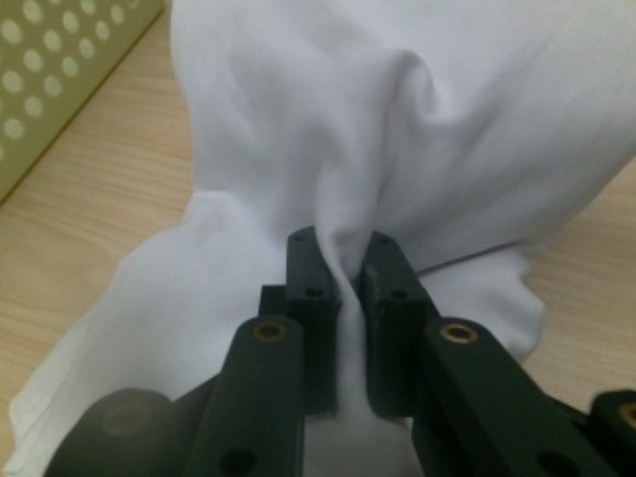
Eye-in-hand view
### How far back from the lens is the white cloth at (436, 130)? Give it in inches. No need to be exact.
Close to 4 inches.

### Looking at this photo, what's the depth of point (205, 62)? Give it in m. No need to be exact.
0.11 meters.

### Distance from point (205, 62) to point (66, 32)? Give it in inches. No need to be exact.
6 inches

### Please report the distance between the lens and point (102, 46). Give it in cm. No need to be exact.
23 centimeters.

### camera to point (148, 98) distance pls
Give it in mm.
Roughly 233 millimeters from the viewpoint.

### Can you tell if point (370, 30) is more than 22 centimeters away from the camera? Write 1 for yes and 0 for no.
0

